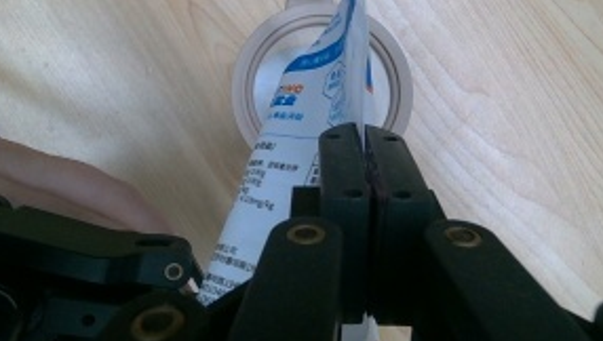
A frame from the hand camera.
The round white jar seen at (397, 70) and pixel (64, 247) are 14.3 centimeters apart.
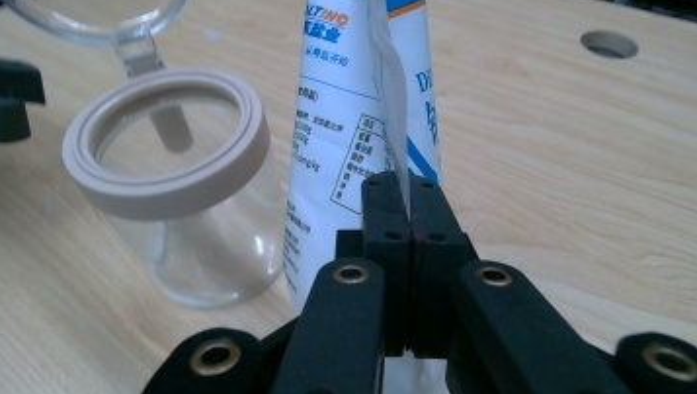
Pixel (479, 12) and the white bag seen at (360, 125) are 36.6 centimeters apart.
